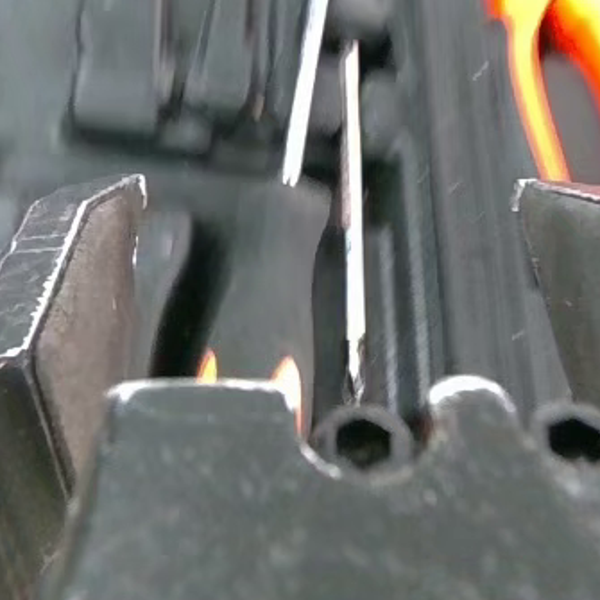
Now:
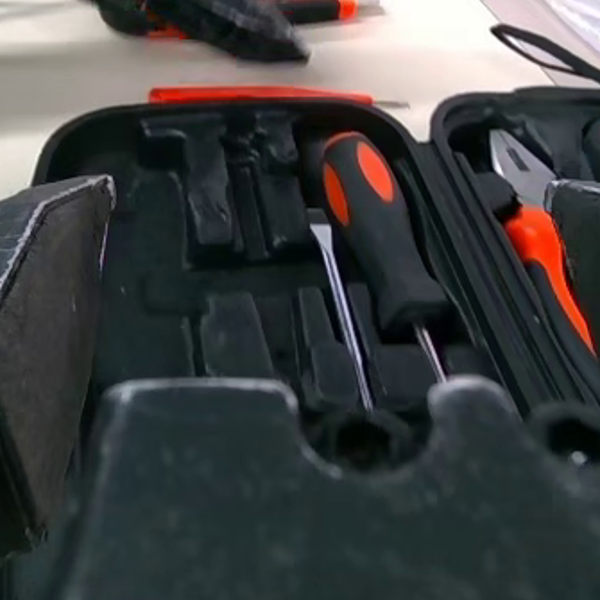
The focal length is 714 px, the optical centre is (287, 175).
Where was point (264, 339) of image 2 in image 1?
[162, 19]
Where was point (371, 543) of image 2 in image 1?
on the gripper
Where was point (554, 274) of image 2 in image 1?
[520, 36]
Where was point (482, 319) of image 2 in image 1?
[419, 60]
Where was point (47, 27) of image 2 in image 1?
out of view
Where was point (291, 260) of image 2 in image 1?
out of view
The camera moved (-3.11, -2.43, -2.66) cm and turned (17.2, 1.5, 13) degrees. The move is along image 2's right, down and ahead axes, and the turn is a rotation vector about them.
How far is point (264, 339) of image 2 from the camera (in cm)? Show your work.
Same point in image 1: (162, 19)
Lens distortion: small
Without the rotation = (162, 19) rotated by (-17.2, -1.5, -13) degrees = (137, 268)
Shift in x = 137 - 264 = -127 px
Pixels from centre = 137 - 287 = -150 px
Depth = (focal length * move right - pixels from centre * move ahead) / shift = (714 * (-3.11) - (-150) * (-2.66)) / (-127) = (-2220.54 - 399) / (-127) = -2619.54 / (-127) = 20.6 cm
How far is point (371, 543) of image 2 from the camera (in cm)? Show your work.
Same point in image 1: it moves with the camera, so can't triangulate
Depth by eye: about 4.2 cm
